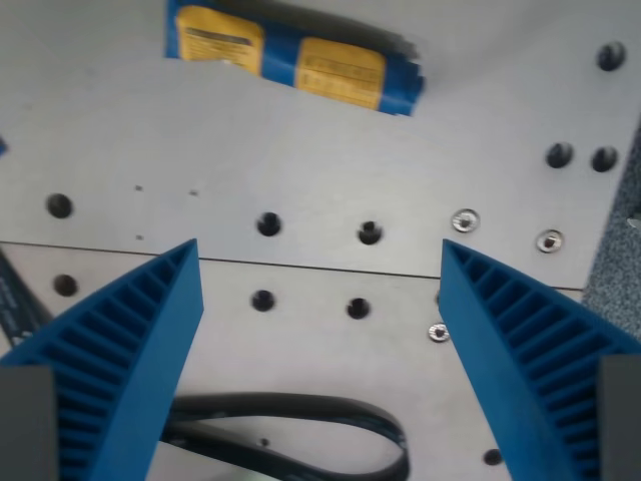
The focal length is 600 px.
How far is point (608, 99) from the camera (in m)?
0.39
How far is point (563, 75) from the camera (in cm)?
38.2
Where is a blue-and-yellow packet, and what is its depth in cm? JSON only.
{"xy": [384, 82], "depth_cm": 35.0}
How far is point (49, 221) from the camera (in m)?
0.42
